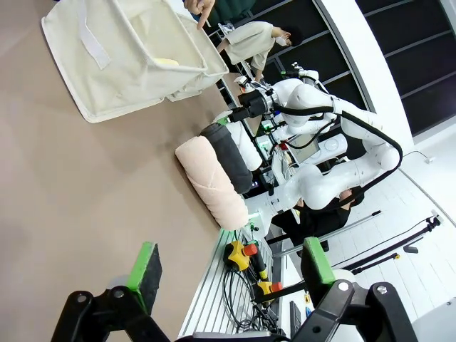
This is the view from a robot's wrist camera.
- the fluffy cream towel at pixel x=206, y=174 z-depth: 51.8 cm.
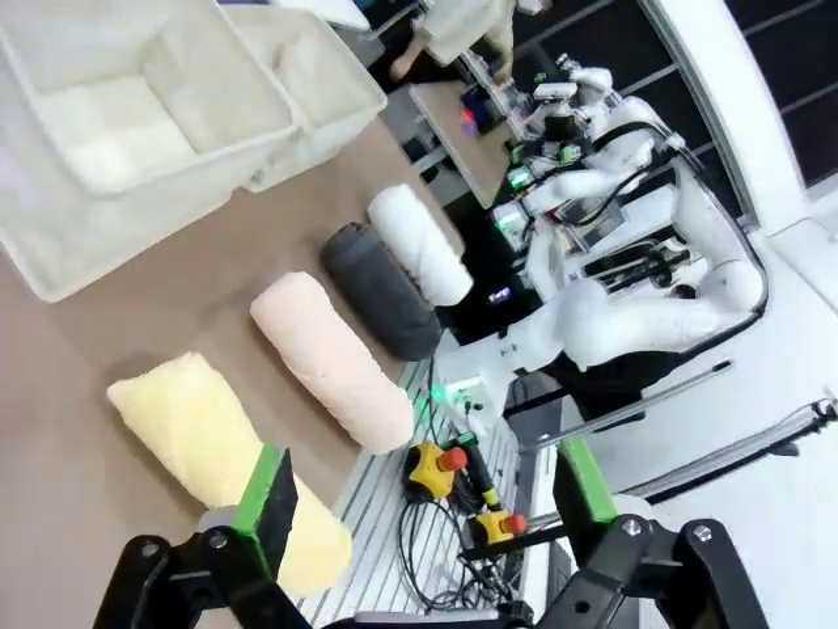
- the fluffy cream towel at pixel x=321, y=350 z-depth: 46.0 cm.
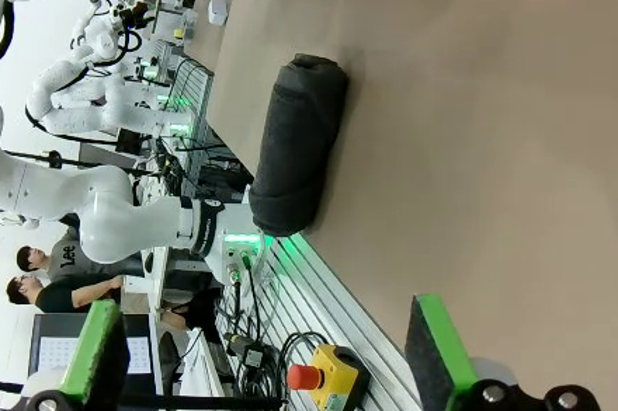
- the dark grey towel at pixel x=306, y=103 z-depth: 53.7 cm.
